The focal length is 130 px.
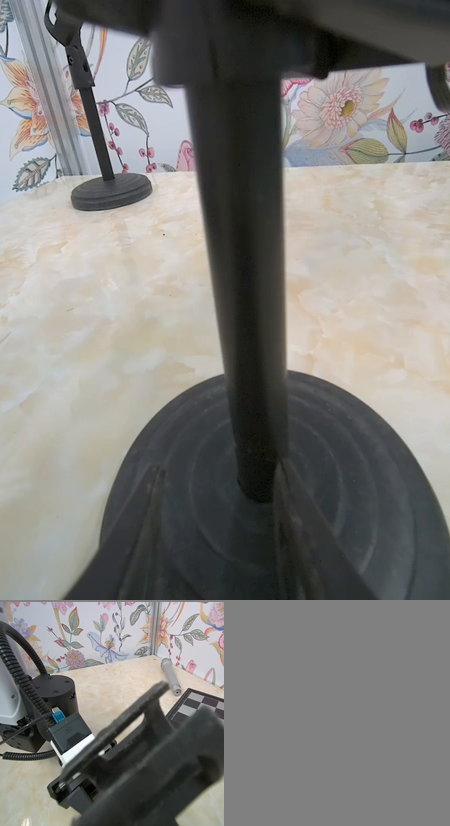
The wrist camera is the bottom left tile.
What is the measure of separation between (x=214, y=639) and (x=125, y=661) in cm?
38.6

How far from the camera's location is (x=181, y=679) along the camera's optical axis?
1.615 feet

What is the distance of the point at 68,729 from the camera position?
0.130 metres

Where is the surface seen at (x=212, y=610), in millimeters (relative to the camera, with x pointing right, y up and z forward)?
(347, 333, 403)

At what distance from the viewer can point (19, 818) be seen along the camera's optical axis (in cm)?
22.9

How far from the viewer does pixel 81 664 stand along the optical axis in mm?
689

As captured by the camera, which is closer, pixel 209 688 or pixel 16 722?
pixel 16 722

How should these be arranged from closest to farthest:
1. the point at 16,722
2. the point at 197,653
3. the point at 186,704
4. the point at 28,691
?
the point at 28,691 → the point at 16,722 → the point at 186,704 → the point at 197,653

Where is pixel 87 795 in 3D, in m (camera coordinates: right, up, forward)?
(-0.029, -0.092, 0.170)

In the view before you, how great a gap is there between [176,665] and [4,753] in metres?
0.694

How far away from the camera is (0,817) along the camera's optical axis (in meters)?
0.235

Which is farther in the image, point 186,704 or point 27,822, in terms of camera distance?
point 186,704

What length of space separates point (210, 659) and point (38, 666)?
1.829 feet

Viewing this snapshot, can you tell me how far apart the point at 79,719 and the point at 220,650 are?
0.544 metres

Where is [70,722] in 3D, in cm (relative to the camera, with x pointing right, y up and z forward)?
(-3.8, -0.7, 13.3)

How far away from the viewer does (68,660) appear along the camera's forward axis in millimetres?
661

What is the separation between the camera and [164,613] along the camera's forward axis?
60.5 cm

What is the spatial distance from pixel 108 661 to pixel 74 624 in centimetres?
21.4

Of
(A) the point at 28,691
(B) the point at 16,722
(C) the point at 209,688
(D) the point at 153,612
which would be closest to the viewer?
(A) the point at 28,691

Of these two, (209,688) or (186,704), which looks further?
(209,688)

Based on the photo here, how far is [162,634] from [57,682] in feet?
2.187

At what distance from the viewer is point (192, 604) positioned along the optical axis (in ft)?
1.522

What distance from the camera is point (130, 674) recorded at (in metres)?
0.561
